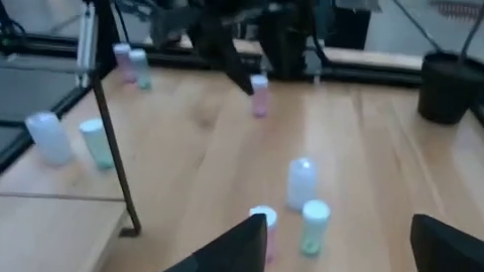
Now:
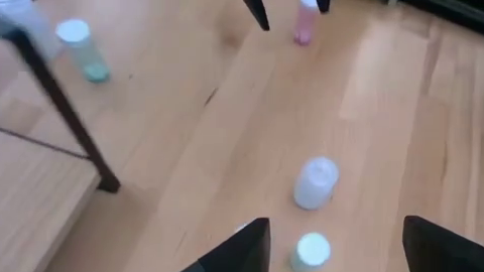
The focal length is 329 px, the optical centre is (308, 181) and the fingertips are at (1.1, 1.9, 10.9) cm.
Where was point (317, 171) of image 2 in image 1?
[300, 167]
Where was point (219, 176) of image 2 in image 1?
[221, 208]
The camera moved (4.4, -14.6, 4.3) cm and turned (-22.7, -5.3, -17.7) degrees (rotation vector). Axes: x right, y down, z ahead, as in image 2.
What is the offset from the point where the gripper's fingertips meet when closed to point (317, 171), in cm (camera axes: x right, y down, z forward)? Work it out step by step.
Same point in image 1: (300, 167)
Lens distortion: small
Corrected for the turn = (300, 167) rotated by (22.7, 5.3, 17.7) degrees = (358, 32)
Parallax in y = 32 − 171 = -139 px
Pixels from centre = 32 − 181 = -149 px
Depth = (focal length × move down − pixels from centre × move ahead) ÷ parallax = (329 × (-14.6) − (-149) × 4.3) ÷ (-139) = (-4803.4 − (-640.7)) ÷ (-139) = -4162.7 ÷ (-139) = 29.9 cm
Right of the camera = (x − centre x) × depth ÷ focal length = (317 − 308) × 29.9 ÷ 329 = 0.8 cm
Down from the camera = (y − centre y) × depth ÷ focal length = (171 − 181) × 29.9 ÷ 329 = -0.9 cm
From the fingertips = (right, down, depth) − fingertips = (0.8, -0.9, 29.9) − (1.1, 1.9, 10.9) = (-0.3, -2.8, 19.0) cm
Is that point where the fingertips would close? no
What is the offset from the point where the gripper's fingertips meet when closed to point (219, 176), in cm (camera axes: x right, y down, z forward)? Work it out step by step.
Same point in image 1: (221, 208)
Lens distortion: small
Corrected for the turn = (221, 208) rotated by (22.7, 5.3, 17.7) degrees = (265, 52)
Parallax in y = 52 − 176 = -124 px
Pixels from centre = 52 − 181 = -129 px
Depth = (focal length × move down − pixels from centre × move ahead) ÷ parallax = (329 × (-14.6) − (-129) × 4.3) ÷ (-124) = (-4803.4 − (-554.7)) ÷ (-124) = -4248.7 ÷ (-124) = 34.3 cm
Right of the camera = (x − centre x) × depth ÷ focal length = (219 − 308) × 34.3 ÷ 329 = -9.3 cm
Down from the camera = (y − centre y) × depth ÷ focal length = (176 − 181) × 34.3 ÷ 329 = -0.5 cm
From the fingertips = (right, down, depth) − fingertips = (-9.3, -0.5, 34.3) − (1.1, 1.9, 10.9) = (-10.4, -2.4, 23.4) cm
Is that point where the fingertips would close? no
